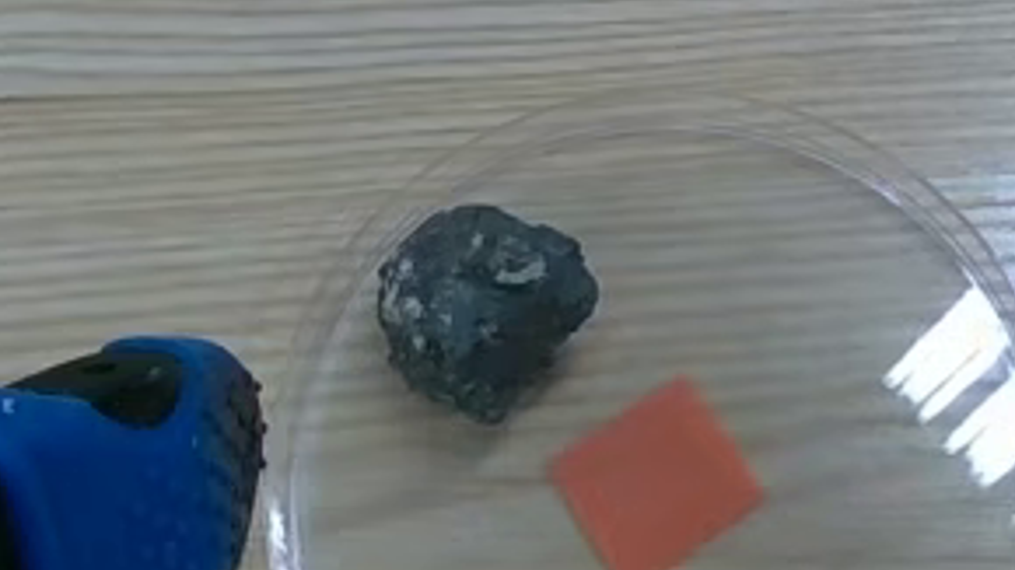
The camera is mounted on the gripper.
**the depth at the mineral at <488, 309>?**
The camera is 154 mm from the mineral at <488, 309>.

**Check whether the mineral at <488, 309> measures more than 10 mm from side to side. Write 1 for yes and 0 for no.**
1

